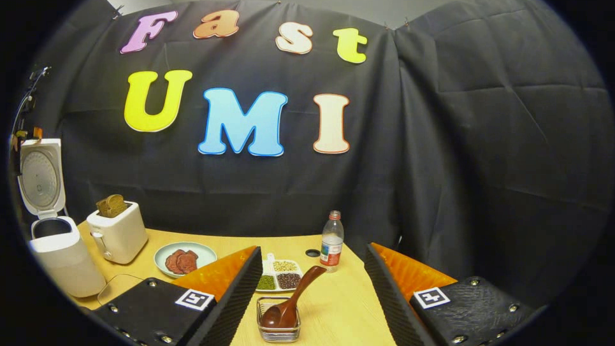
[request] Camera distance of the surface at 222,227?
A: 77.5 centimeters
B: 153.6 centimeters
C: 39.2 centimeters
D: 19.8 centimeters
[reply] A
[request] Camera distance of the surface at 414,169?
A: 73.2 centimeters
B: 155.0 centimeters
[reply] A
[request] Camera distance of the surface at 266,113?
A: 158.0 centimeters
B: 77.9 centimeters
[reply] B
